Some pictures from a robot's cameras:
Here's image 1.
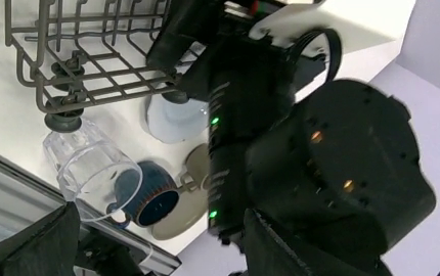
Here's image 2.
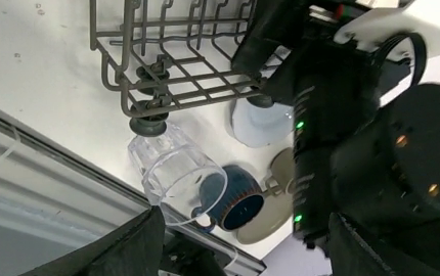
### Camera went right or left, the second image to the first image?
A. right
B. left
A

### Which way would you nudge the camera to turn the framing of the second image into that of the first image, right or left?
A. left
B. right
B

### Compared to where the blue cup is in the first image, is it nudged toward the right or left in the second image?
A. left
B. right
B

